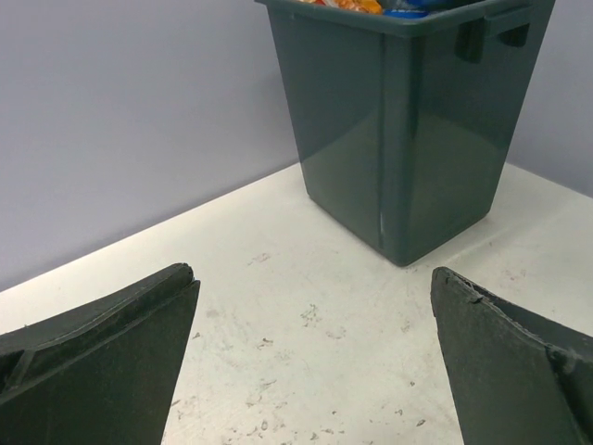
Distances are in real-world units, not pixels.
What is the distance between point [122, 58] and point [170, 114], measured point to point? 10.6 cm
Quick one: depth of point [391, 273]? 57.9 cm
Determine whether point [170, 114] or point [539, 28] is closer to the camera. point [539, 28]
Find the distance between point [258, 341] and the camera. 51.9 cm
